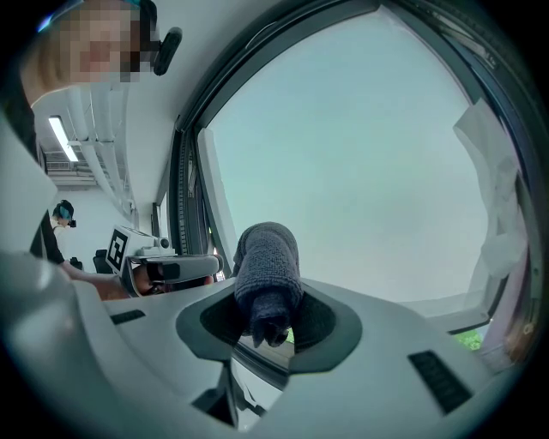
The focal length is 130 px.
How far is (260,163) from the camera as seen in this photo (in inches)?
13.33

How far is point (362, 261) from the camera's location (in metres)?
0.24

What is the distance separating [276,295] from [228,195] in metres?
0.42

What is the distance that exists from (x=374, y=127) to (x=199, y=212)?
21.27 inches

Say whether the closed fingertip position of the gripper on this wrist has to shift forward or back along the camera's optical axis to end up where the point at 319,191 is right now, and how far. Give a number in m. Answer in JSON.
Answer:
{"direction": "forward", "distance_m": 0.158}

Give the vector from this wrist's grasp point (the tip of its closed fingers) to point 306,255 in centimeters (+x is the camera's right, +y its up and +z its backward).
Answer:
(8.8, -4.5, -20.6)

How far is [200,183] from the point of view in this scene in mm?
433

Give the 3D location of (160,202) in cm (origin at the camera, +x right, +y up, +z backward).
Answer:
(-134.5, 16.8, -124.3)

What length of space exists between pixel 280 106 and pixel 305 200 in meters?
0.25

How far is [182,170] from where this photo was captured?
1.347 ft

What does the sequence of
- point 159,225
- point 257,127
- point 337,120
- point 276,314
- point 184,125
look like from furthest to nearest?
point 159,225
point 184,125
point 257,127
point 337,120
point 276,314

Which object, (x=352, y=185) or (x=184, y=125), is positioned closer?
(x=352, y=185)

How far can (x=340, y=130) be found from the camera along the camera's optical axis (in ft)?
0.70

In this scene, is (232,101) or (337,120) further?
(232,101)

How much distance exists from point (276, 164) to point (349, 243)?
0.25m

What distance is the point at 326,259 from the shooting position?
0.28 metres

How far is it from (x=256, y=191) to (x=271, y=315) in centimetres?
32.9

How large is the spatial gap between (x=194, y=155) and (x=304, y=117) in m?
0.43

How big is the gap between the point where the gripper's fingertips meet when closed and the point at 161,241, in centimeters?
19.9

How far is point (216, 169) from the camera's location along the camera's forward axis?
454mm

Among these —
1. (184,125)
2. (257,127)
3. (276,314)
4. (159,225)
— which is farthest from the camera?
(159,225)

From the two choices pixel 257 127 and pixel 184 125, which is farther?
pixel 184 125

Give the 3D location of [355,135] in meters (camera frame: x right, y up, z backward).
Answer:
(0.154, 0.154, -0.199)

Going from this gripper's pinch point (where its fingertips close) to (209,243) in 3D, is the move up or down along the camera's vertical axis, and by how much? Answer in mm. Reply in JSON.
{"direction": "down", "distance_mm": 41}

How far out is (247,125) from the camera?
0.34 meters

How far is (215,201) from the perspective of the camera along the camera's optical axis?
450 mm

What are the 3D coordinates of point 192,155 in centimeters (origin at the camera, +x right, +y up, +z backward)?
(-32.8, 24.6, -44.1)
